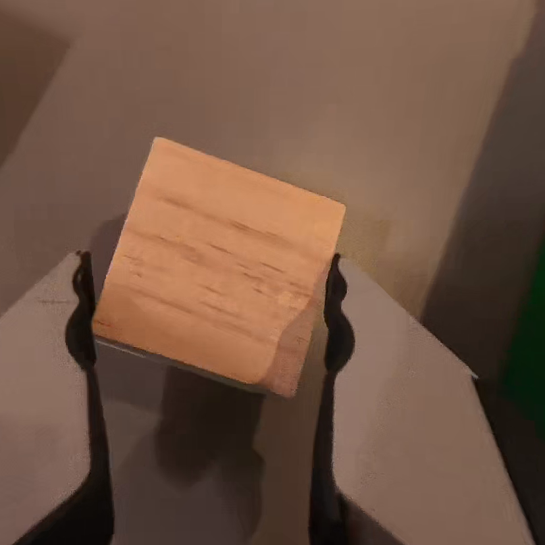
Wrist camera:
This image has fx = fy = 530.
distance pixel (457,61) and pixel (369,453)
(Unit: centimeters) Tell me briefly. The segment joining pixel (457,61) and pixel (369,453) has a length of 18.3 cm.
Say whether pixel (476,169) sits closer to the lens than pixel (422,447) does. No
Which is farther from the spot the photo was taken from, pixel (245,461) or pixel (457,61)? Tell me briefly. Checking pixel (245,461) against pixel (457,61), the farther from the camera turns out to be pixel (457,61).
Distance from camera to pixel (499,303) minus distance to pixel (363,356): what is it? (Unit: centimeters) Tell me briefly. Taking pixel (363,356) as the reference, pixel (499,303) is farther away by 10.5 cm.
